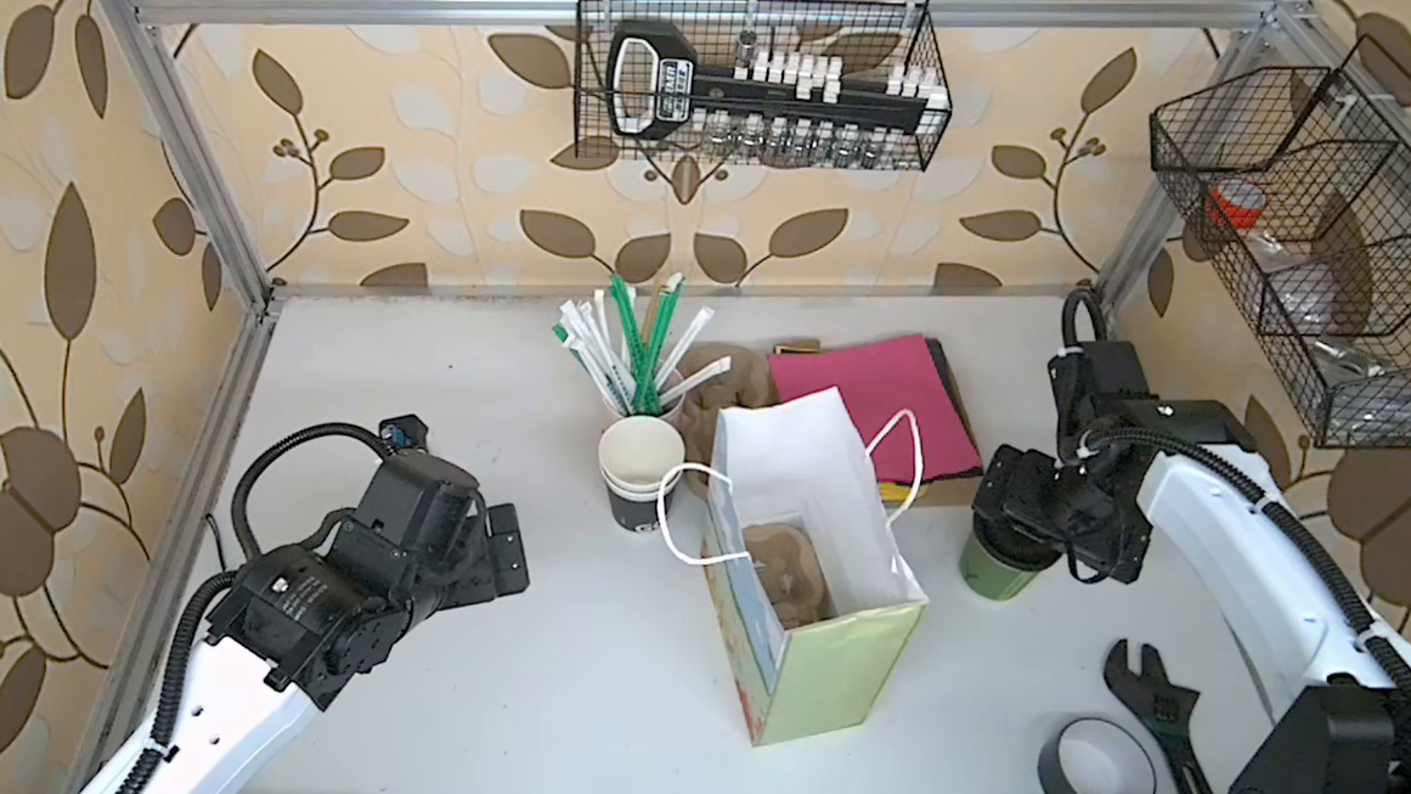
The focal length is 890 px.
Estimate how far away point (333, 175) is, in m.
1.12
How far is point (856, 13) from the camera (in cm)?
91.8
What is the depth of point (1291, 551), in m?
0.50
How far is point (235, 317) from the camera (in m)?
1.26
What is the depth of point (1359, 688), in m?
0.43
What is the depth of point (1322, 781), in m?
0.42
